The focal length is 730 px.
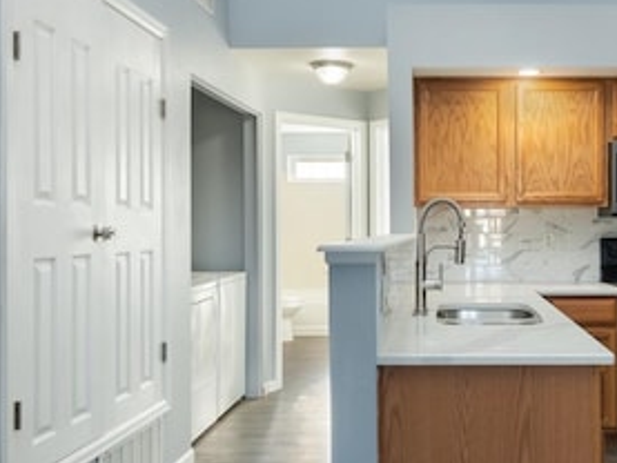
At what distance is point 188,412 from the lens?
382cm

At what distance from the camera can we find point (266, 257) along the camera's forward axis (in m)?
5.26

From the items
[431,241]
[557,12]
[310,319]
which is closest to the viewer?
[557,12]

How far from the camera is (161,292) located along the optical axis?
3.42 meters

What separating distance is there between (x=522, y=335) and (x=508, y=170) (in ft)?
7.21

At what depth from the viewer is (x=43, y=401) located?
98.7 inches

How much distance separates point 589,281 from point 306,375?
2604mm

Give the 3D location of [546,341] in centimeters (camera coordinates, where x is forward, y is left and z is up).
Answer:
(193, -66, -31)

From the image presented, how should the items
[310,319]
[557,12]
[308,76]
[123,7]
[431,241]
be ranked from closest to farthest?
[123,7] → [557,12] → [431,241] → [308,76] → [310,319]

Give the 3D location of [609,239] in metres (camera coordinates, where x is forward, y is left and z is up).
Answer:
(4.20, -1.83, -0.05)

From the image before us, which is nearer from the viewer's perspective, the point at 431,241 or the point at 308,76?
the point at 431,241

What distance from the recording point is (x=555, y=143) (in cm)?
405

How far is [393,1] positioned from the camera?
4406 mm

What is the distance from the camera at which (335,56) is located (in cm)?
470

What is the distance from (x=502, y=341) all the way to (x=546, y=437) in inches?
11.6

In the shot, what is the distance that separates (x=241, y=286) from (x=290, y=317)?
2.55 metres

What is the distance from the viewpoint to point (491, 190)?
413 cm

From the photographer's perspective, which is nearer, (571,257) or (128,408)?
(128,408)

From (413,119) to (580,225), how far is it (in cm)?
124

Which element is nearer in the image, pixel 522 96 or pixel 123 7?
pixel 123 7

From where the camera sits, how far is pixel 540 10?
3.84m

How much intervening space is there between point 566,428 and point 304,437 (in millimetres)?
2616

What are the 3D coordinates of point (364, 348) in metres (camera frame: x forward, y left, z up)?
(1.84, -0.15, -0.30)
